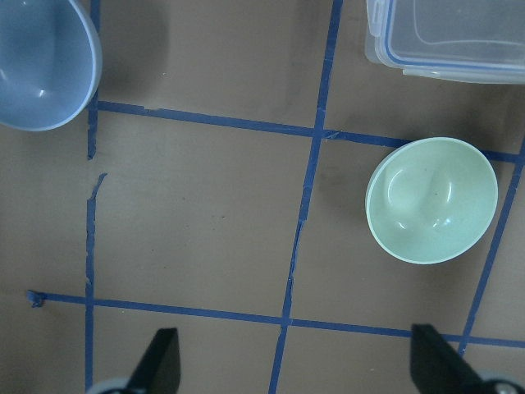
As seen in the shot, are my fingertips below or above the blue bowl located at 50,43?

Below

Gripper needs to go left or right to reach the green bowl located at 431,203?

Right

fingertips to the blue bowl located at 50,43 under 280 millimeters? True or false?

False

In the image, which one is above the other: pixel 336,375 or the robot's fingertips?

The robot's fingertips

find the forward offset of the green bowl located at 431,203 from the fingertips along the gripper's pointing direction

Around 11 inches

